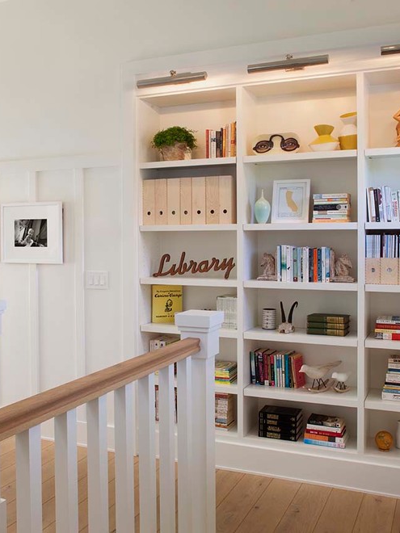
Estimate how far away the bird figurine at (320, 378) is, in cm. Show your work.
Edges: (301, 365), (339, 365)
Physical size ≈ 21.1 cm
Size in the image = 339 − 301 = 38 px
Focal length ≈ 570 px
Distance from the camera = focal length × physical size / size in the image = 570 × 21.1 / 38 = 316.5 cm
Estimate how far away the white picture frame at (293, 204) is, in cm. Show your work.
Edges: (290, 179), (290, 223)
Physical size ≈ 24.9 cm
Size in the image = 223 − 179 = 44 px
Distance from the camera = focal length × physical size / size in the image = 570 × 24.9 / 44 = 322.6 cm
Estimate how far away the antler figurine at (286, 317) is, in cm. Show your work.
Edges: (293, 301), (291, 332)
Physical size ≈ 17.7 cm
Size in the image = √((293 − 291)² + (332 − 301)²) = 31 px
Distance from the camera = focal length × physical size / size in the image = 570 × 17.7 / 31 = 325.5 cm
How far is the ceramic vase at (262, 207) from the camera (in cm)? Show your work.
Edges: (262, 190), (262, 223)
Physical size ≈ 19.1 cm
Size in the image = 223 − 190 = 33 px
Distance from the camera = focal length × physical size / size in the image = 570 × 19.1 / 33 = 329.9 cm
